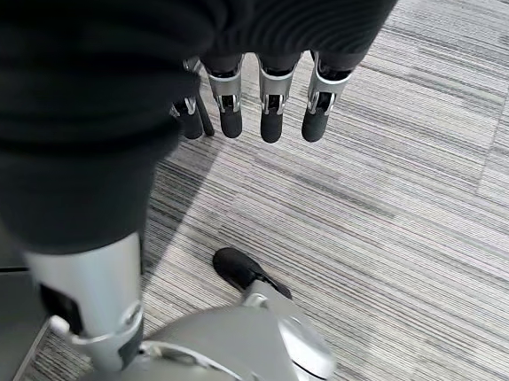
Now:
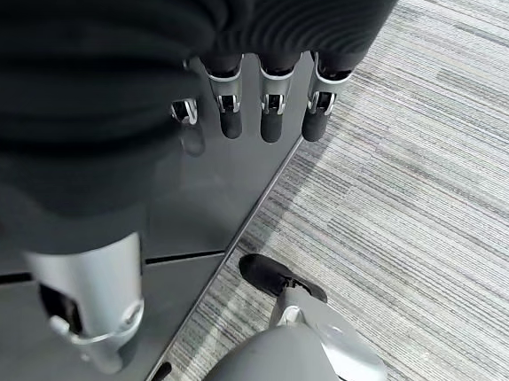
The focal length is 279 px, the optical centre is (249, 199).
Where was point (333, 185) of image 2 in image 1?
[218, 194]
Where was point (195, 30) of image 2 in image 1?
on the gripper
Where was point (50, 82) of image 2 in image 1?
on the gripper
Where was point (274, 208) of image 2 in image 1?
[165, 222]
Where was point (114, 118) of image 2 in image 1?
on the gripper
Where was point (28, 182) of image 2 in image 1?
on the gripper
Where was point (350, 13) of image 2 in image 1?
on the gripper
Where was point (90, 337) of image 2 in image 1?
on the gripper
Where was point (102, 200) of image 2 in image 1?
on the gripper
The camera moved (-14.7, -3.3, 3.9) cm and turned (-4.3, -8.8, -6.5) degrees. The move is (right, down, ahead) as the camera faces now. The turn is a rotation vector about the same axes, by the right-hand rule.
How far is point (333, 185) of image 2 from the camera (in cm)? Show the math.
Same point in image 1: (218, 194)
Lens distortion: small
Without the rotation = (218, 194) rotated by (4.3, 8.8, 6.5) degrees = (263, 172)
Shift in x = 263 - 333 = -70 px
Pixels from centre = 263 - 249 = 14 px
Depth = (focal length * move right - pixels from centre * move ahead) / shift = (279 * (-14.7) - 14 * 3.9) / (-70) = (-4101.3 - 54.6) / (-70) = -4155.9 / (-70) = 59.4 cm
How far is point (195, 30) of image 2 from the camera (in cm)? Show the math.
Same point in image 1: it moves with the camera, so can't triangulate
Depth: about 5.9 cm
